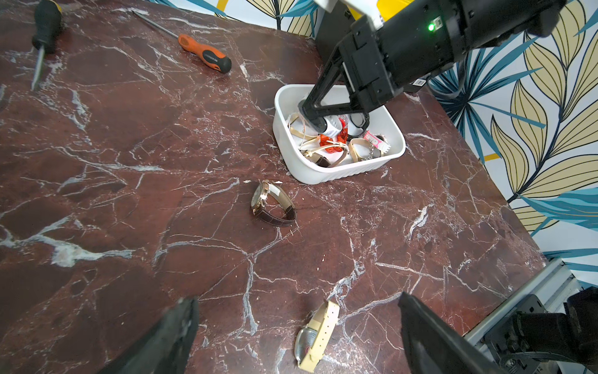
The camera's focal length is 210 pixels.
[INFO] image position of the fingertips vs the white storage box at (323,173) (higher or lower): lower
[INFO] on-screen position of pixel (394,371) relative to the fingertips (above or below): below
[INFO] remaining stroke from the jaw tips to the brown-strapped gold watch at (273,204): 21.0 cm
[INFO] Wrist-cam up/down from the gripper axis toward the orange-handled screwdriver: up
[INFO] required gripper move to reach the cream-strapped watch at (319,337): right 2.2 cm, down 15.2 cm and forward 7.1 cm
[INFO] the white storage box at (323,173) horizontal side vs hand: right
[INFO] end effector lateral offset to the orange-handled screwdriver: left 17.0 cm
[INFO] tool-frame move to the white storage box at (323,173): right 3.8 cm, down 3.8 cm and forward 22.5 cm
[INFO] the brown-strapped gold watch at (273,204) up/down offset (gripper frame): down 7.9 cm
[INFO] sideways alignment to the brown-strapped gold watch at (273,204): left 3.8 cm
